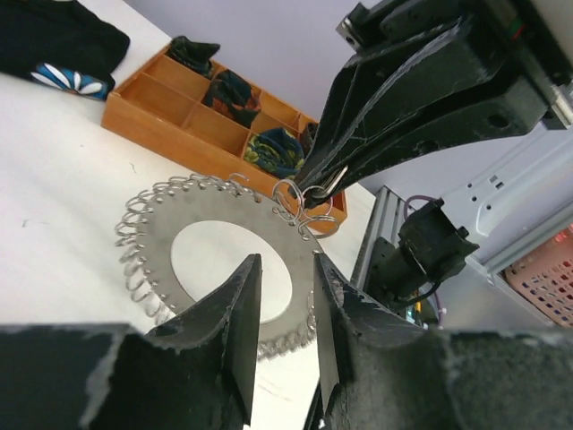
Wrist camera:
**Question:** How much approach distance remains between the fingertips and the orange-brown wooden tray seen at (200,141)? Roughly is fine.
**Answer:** About 0.27 meters along the axis.

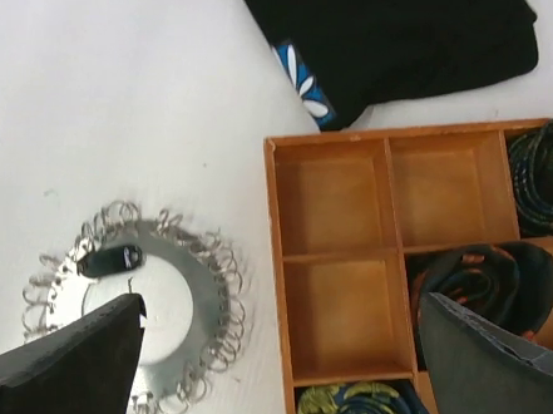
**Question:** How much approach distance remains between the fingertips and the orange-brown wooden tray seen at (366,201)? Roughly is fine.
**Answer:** About 0.19 meters along the axis.

